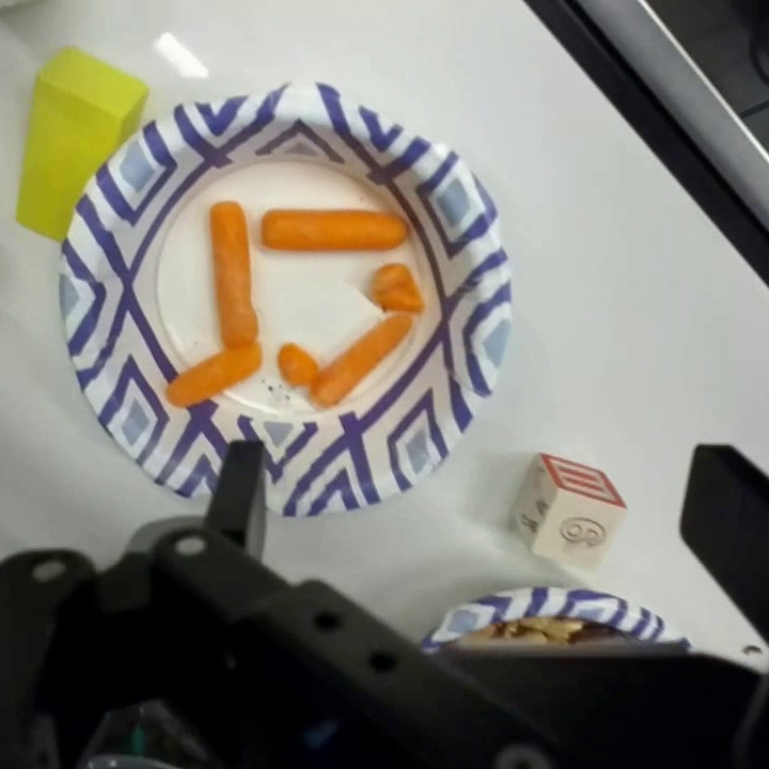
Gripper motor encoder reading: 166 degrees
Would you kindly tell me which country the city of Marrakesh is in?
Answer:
Morocco
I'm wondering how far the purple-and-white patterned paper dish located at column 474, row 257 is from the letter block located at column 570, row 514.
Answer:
11.1 cm
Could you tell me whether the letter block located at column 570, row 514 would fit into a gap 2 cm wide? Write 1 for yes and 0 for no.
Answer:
0
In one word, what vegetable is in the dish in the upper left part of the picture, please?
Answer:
Carrots
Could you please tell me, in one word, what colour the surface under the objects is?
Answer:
White
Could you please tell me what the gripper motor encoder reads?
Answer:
166 degrees
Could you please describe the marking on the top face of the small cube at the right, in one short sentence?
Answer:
It has red stripes inside a red border.
